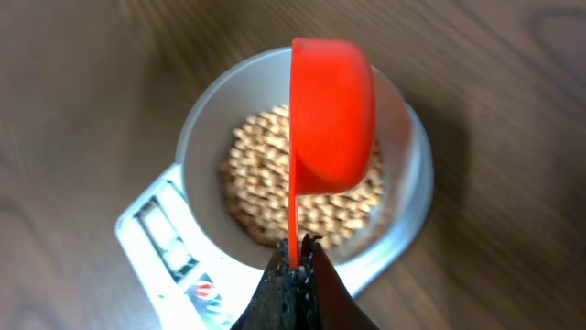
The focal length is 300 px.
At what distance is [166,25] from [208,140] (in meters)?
0.215

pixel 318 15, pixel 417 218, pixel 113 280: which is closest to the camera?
pixel 417 218

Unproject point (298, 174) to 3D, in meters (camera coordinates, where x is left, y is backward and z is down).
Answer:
(-0.003, -0.102, 0.004)

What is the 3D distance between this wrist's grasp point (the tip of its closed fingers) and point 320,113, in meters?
0.052

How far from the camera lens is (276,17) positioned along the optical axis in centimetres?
29.0

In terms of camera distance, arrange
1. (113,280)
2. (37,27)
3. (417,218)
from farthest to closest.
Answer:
(37,27), (113,280), (417,218)

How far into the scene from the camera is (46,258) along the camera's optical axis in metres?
0.255

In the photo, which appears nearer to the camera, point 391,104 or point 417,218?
point 391,104

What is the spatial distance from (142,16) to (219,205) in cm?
27.6

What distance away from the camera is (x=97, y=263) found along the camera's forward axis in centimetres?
24.3

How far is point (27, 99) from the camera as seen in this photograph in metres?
0.325

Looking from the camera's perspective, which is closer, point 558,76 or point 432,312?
point 432,312

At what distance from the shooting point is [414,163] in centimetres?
13.2

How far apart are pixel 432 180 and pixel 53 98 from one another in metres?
0.380

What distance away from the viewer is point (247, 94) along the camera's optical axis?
0.596ft

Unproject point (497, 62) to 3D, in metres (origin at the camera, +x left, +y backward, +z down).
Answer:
(-0.162, -0.229, -0.078)

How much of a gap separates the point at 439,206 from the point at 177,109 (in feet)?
0.774

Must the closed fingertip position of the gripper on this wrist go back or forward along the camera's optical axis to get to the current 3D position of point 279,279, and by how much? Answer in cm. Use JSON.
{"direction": "back", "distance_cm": 2.0}

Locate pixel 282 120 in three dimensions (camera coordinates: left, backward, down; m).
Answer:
(0.005, -0.193, -0.028)

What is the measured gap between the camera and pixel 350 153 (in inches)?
3.97

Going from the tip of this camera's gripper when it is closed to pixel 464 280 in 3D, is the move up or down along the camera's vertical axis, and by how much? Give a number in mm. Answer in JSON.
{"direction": "down", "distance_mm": 39}

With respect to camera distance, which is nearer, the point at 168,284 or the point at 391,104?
the point at 391,104

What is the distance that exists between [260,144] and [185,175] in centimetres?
5.2

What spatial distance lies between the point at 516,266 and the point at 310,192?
16.3 centimetres

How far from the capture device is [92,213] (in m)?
0.260

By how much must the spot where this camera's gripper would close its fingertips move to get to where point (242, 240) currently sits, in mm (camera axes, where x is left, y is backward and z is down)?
(26, -65, 7)

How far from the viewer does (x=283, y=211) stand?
0.173 meters
